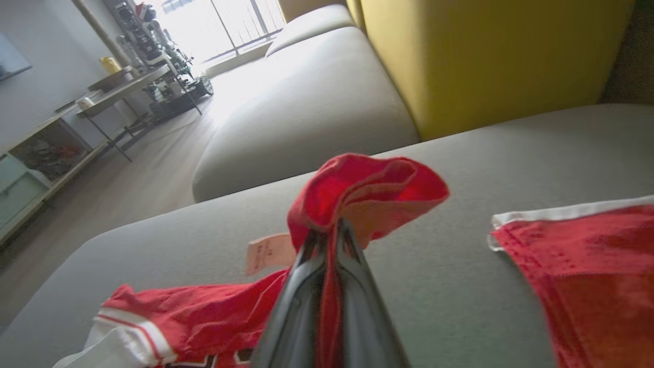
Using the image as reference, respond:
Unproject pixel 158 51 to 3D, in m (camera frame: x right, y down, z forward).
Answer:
(-1.557, -1.210, 2.285)

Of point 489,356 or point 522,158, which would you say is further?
point 522,158

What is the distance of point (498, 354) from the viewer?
167 millimetres

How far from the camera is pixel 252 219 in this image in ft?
1.233

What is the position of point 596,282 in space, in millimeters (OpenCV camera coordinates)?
(154, 58, 137)

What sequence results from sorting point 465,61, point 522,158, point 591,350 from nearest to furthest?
point 591,350
point 522,158
point 465,61

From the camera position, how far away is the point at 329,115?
58.2cm

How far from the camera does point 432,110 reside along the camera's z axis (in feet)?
1.507

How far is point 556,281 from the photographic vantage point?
14.7cm

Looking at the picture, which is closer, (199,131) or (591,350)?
(591,350)

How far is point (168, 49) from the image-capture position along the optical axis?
7.618 ft

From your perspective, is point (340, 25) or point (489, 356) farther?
point (340, 25)

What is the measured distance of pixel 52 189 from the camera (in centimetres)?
170.6

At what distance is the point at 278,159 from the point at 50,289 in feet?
1.620

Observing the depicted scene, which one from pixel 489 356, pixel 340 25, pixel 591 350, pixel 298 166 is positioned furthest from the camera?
pixel 340 25

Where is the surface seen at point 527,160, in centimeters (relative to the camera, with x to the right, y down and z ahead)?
(23.6, -2.6, 29.3)

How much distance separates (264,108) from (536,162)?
652mm

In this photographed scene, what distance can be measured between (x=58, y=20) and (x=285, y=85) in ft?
9.740

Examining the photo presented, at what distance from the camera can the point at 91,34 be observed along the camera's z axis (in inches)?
97.41

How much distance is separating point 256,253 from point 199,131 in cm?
188.9

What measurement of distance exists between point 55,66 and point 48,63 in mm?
56

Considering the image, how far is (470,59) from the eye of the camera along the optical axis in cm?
37.5

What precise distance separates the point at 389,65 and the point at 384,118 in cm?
25.7
